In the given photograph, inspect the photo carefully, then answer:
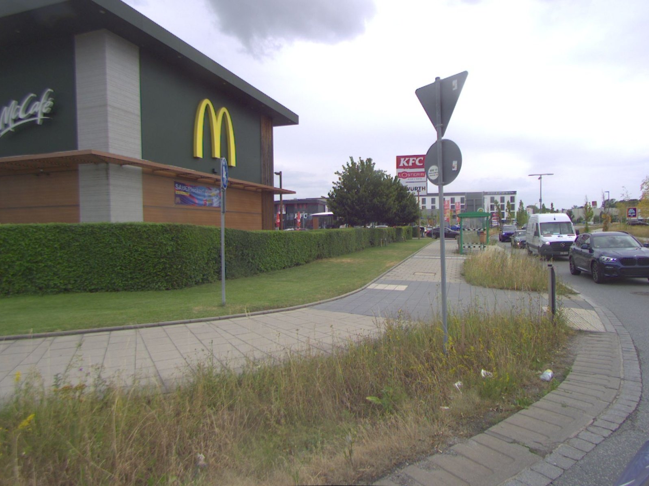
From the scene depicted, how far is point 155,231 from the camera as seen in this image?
10460 millimetres

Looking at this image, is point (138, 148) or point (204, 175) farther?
point (204, 175)

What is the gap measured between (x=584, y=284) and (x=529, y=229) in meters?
15.0

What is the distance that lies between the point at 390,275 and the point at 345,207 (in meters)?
15.9

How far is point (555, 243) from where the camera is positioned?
21.5m

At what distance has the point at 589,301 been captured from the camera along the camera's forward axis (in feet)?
30.6

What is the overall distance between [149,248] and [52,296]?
7.42ft

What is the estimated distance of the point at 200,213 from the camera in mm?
20319

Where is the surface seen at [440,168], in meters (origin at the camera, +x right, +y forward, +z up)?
(1.56, 5.35, 0.97)

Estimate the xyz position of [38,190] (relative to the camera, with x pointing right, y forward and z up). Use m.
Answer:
(-11.49, 16.59, 2.05)

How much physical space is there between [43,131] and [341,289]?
14135 mm

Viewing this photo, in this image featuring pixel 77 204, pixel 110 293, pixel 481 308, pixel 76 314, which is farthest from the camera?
pixel 77 204

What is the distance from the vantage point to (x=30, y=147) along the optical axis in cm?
1664

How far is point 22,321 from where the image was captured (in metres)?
6.87

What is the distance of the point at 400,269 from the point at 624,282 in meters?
7.32

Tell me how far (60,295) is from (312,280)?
6303 millimetres

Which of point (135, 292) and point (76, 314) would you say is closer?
point (76, 314)

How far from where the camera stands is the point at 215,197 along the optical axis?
70.3ft

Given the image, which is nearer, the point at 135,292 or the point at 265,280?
the point at 135,292

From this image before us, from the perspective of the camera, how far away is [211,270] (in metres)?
12.0

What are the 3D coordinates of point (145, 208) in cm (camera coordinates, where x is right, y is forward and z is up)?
(-741, 1700, 137)

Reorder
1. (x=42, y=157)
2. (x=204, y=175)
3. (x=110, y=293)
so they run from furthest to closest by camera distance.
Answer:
1. (x=204, y=175)
2. (x=42, y=157)
3. (x=110, y=293)

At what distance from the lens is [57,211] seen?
1627cm
